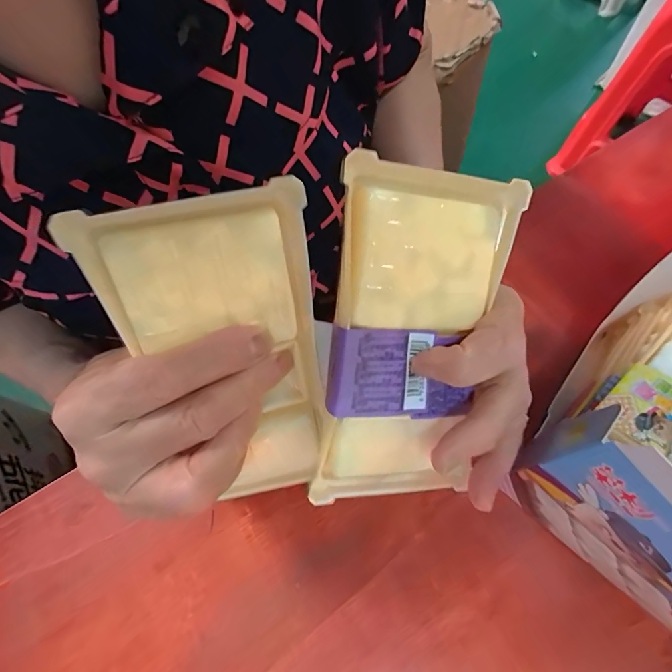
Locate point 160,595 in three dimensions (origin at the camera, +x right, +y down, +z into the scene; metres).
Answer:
(-0.102, 0.151, 0.227)

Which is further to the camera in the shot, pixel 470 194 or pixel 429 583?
pixel 429 583

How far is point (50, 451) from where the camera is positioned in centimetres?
88.9

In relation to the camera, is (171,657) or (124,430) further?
(171,657)

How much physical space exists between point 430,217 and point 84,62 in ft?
0.455

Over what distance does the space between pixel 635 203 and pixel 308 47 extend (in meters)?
0.309

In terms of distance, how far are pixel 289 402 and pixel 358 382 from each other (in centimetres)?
4.0

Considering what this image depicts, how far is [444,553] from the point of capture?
0.230 meters

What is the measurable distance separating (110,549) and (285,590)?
11.1 centimetres

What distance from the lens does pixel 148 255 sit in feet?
0.434

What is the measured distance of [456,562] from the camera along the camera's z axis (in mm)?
227

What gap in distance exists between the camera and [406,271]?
150 millimetres

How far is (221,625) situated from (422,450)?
6.27 inches

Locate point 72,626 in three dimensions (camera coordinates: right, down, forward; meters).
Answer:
(-0.151, 0.167, 0.224)

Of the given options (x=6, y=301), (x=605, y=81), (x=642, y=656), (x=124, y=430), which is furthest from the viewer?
(x=605, y=81)

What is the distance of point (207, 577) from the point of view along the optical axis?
23.1 cm

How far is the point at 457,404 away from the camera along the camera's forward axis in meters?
0.175

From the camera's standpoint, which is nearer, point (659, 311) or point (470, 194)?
point (470, 194)

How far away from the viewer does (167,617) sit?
222 millimetres

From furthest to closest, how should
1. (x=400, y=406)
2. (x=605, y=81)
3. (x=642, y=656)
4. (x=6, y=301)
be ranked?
(x=605, y=81) → (x=6, y=301) → (x=642, y=656) → (x=400, y=406)

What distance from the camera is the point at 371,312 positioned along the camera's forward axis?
0.494 ft

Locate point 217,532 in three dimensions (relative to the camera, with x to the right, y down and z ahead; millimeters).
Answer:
(-73, 121, 241)

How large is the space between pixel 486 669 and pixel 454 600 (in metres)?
0.033
